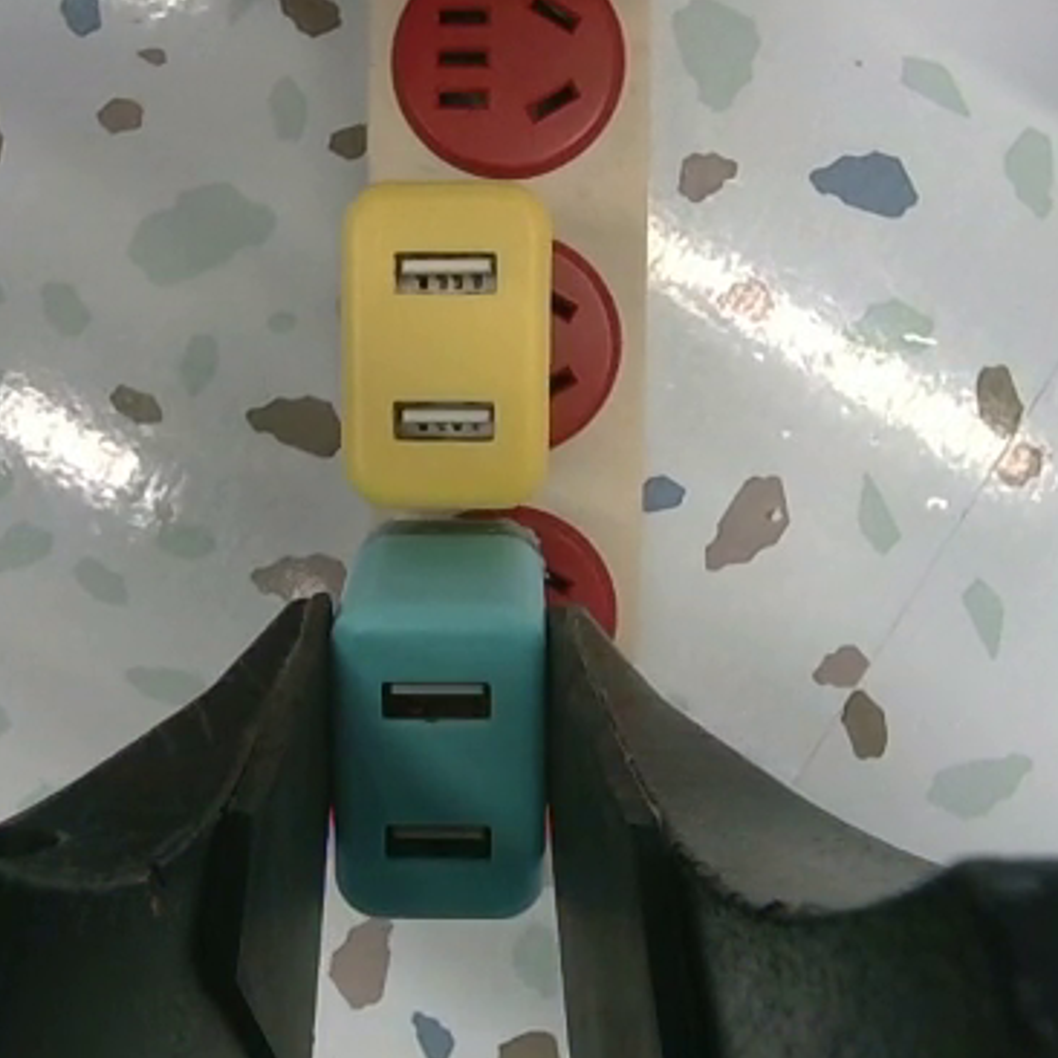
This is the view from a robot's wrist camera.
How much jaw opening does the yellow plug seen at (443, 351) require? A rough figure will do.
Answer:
1 inch
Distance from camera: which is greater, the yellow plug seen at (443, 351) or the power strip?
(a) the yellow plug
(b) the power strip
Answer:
b
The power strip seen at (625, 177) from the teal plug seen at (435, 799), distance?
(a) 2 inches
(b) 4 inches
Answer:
b
